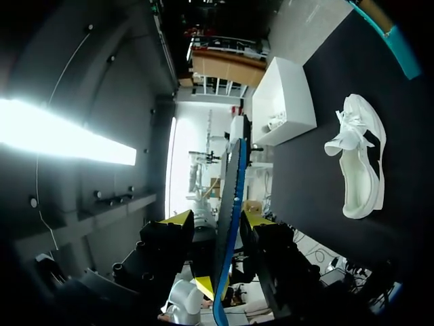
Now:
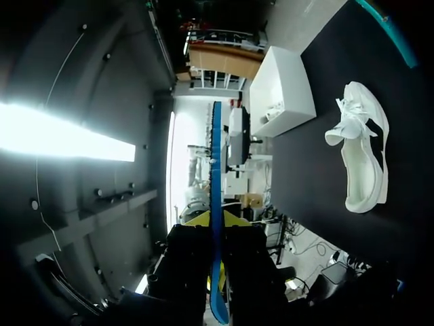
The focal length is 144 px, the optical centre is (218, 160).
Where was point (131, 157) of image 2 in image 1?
[131, 160]
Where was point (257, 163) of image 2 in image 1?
[257, 170]
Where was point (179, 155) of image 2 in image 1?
[179, 161]
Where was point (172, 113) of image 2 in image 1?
[174, 118]
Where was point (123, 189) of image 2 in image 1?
[122, 192]
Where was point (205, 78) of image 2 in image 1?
[208, 84]
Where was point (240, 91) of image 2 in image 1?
[241, 98]
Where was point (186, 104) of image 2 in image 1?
[188, 110]
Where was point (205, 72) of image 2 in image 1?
[208, 78]
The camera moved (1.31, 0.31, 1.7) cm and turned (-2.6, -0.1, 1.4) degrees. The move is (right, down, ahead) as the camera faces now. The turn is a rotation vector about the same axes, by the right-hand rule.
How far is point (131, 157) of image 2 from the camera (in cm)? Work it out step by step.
Match in image 1: (131, 160)
Lens distortion: too large to triangulate
Depth ~ 219.4 cm
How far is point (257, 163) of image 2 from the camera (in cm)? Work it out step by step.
Match in image 1: (257, 170)
Lens distortion: small
Without the rotation = (257, 170) rotated by (2.6, 0.1, -1.4) degrees = (257, 162)
Disparity in y = 162 - 163 = -1 px, too small to triangulate
Depth ~ 334.3 cm
